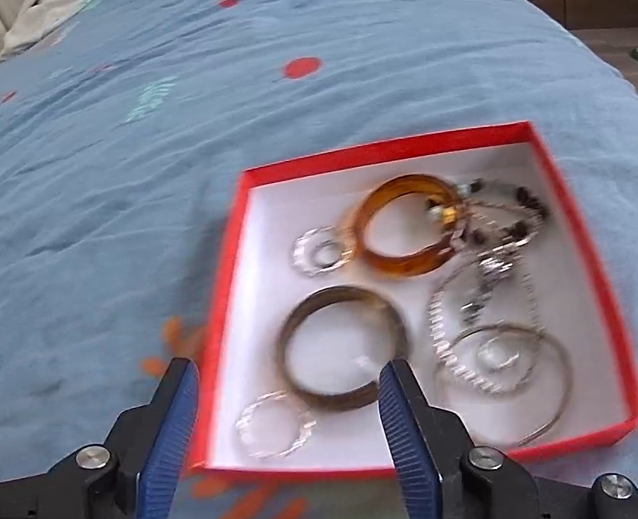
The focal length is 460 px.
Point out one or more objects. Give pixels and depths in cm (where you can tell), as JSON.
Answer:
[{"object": "thin metal hoop", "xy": [506, 385]}, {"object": "brown bangle", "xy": [342, 351]}, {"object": "red box", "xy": [595, 269], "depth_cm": 20.1}, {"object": "amber bangle", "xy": [411, 228]}]

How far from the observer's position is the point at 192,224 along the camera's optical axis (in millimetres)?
349

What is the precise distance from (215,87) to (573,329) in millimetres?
458

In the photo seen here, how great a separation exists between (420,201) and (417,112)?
0.348 ft

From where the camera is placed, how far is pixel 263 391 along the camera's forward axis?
9.82 inches

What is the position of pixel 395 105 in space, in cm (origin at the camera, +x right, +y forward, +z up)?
(6.7, 38.0, 13.3)

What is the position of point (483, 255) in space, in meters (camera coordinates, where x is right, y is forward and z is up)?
(0.098, 0.263, 0.002)

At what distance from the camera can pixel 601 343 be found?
0.195 m

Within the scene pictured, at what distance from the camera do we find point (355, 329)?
25.9 centimetres

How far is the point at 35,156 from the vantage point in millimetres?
521

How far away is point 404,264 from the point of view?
27.3cm

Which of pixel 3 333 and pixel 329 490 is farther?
pixel 3 333

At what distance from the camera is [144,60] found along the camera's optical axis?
0.645 meters

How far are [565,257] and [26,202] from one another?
52.5 cm

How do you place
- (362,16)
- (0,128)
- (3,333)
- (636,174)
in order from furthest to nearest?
(0,128) > (362,16) > (3,333) > (636,174)

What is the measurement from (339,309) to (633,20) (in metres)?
1.831

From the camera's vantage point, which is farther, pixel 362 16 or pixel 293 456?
pixel 362 16

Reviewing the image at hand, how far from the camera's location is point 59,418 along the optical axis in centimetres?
25.7
